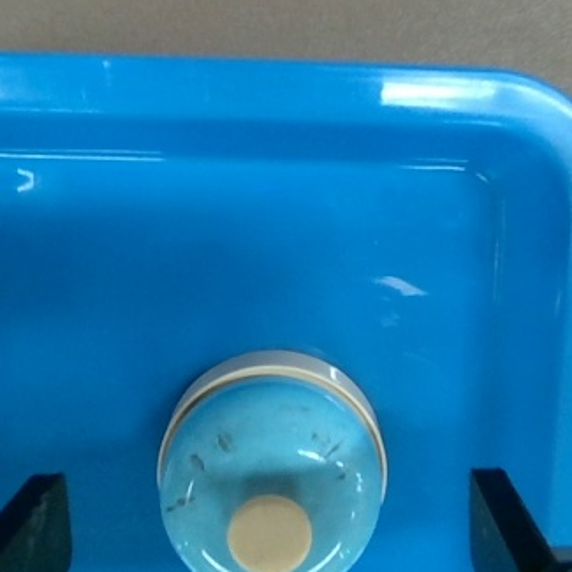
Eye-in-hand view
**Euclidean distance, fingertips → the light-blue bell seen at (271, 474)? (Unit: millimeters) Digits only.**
3

